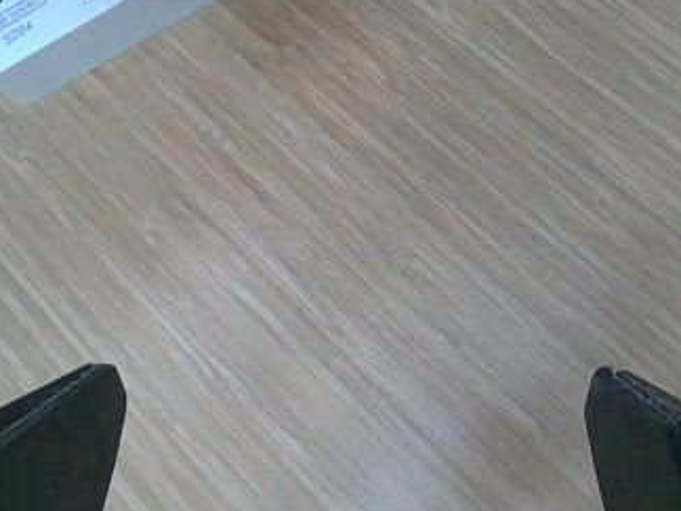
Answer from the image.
- the point at (583, 486) to the point at (398, 87) dist (metres): 0.167
- greater camera distance (the point at (398, 87), the point at (583, 486)): point at (398, 87)
- the point at (335, 219) camera range (metres): 0.328
- relative depth the point at (375, 85) wrt the point at (663, 238) (metres): 0.044
- range the point at (375, 85) to the point at (450, 226) (metres): 0.066
- the point at (450, 371) depth (metres): 0.305
- the point at (450, 371) to the point at (663, 238) straight line (metres): 0.090
- lens-to-point at (450, 226) distance (metres): 0.313
